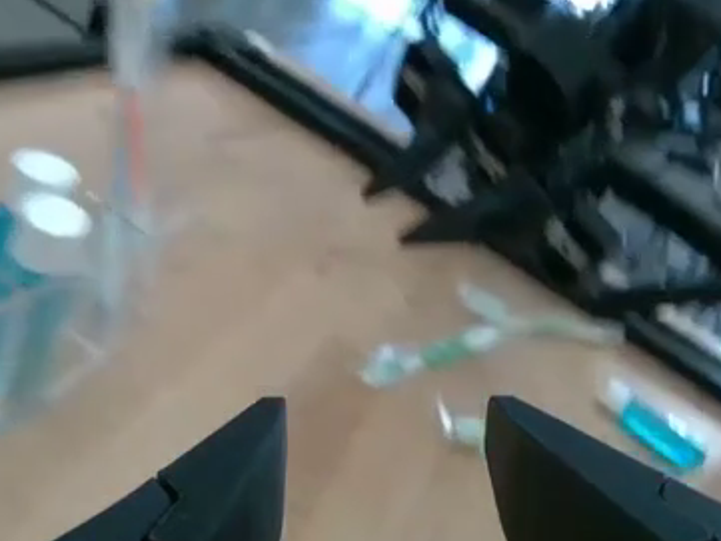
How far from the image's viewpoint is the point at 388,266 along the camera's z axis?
539 mm

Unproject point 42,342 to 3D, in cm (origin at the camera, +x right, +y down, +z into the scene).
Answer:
(-13.2, 3.0, 26.0)

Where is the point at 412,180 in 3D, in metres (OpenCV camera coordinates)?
(0.031, -0.054, 0.402)

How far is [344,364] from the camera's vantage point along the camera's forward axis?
0.406m

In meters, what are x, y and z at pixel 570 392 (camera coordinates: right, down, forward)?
(0.168, 0.098, 0.524)

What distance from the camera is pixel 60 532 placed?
9.26 inches

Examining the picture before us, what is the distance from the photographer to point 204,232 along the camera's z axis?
0.445 metres

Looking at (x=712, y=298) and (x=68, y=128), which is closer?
(x=68, y=128)

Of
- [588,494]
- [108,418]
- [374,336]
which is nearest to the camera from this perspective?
[588,494]

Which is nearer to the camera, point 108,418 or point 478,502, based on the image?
point 108,418

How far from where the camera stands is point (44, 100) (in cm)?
47.4

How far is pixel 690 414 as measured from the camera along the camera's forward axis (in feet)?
1.988

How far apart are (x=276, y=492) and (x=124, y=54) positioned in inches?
9.37

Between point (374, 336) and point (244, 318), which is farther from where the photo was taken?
point (374, 336)

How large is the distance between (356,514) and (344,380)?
9.6cm

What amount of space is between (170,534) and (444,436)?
1.163ft

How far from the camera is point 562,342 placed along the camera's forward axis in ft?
1.940

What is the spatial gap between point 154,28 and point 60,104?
0.246 m

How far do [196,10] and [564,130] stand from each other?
11.903 feet

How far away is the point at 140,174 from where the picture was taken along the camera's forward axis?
0.307 m

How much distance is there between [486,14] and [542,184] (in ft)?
0.328

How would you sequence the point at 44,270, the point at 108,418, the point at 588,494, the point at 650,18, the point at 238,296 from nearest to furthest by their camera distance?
the point at 588,494 < the point at 44,270 < the point at 108,418 < the point at 650,18 < the point at 238,296

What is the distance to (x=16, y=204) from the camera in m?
0.237
